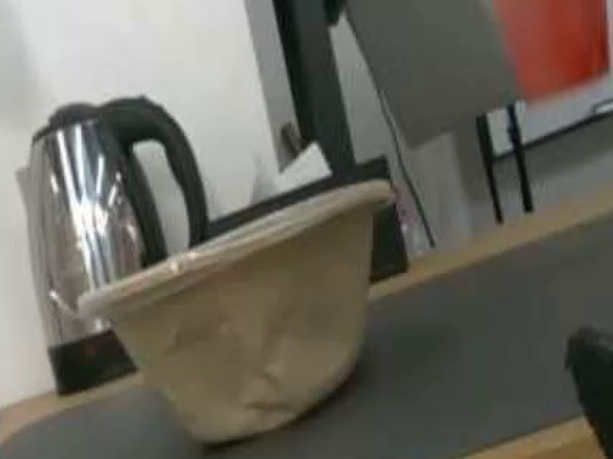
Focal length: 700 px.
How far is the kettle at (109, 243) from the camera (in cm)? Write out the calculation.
True size ≈ 19.8 cm
Edges: (32, 254), (206, 231)
Size in pixels = sqrt((206 - 32)^2 + (254 - 231)^2) = 176 px
Depth = focal length * true size / size in pixels = 700 * 19.8 / 176 = 78.8 cm
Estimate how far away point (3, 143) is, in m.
0.91
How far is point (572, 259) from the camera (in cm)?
51.3
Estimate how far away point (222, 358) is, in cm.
31.5
